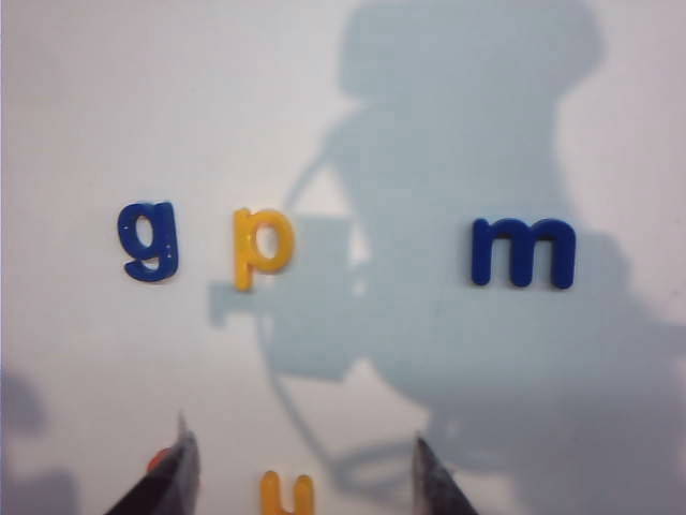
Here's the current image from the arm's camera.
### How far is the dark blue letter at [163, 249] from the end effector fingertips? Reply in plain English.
Straight-line range from the fingertips to the dark blue letter at [163, 249]: 0.127m.

